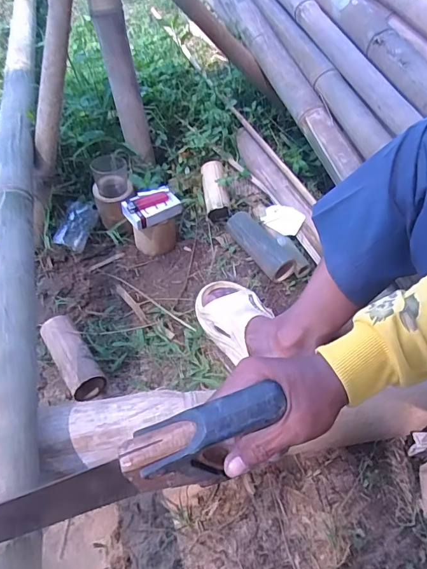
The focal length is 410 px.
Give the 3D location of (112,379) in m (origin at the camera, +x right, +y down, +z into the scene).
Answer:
(-0.158, 0.150, 0.706)

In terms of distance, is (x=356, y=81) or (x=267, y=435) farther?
(x=356, y=81)

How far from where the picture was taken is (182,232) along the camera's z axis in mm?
910

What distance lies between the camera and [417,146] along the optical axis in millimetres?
461

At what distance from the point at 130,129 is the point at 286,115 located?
0.387 meters

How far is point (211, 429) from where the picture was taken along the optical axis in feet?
1.025

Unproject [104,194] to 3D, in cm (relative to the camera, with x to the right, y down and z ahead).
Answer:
(-21.6, -18.6, 84.0)

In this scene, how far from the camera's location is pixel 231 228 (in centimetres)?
84.7

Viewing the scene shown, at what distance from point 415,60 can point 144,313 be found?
683 mm

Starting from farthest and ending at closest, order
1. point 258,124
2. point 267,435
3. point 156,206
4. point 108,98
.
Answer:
point 258,124
point 108,98
point 156,206
point 267,435

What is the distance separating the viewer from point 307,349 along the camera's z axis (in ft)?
1.969

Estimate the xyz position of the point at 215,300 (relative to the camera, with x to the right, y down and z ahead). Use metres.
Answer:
(0.006, 0.024, 0.721)

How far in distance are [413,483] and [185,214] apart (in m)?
0.662

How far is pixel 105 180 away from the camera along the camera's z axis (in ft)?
2.771

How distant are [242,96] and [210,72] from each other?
21.7 cm

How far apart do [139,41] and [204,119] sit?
0.461 meters

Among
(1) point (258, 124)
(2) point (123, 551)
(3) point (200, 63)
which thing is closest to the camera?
(2) point (123, 551)

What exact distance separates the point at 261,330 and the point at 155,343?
0.211 m

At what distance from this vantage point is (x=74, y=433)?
482mm

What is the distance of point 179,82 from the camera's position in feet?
3.230

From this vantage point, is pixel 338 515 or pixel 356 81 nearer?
pixel 338 515

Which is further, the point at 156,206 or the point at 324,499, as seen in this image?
the point at 156,206

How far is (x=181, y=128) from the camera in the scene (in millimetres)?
993
